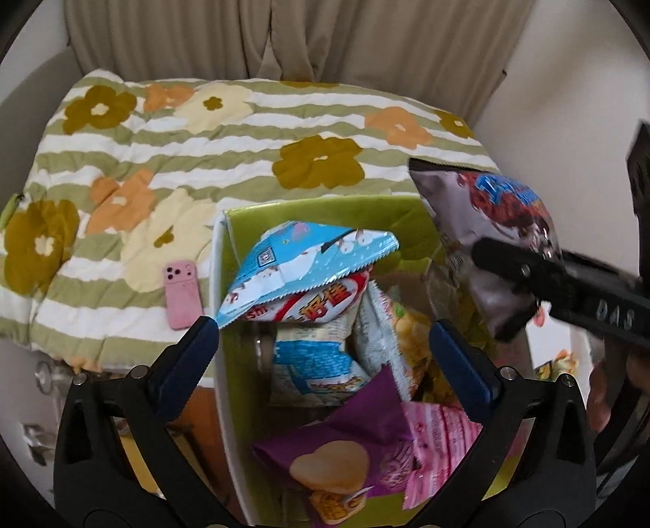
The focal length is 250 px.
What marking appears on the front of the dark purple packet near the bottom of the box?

The dark purple packet bears a picture of golden-brown snack pieces.

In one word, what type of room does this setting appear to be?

Bedroom

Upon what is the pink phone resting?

The pink phone is resting on the striped, floral bedding.

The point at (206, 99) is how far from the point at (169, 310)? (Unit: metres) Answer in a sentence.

The distance of the point at (169, 310) from the point at (206, 99) is about 0.694 m.

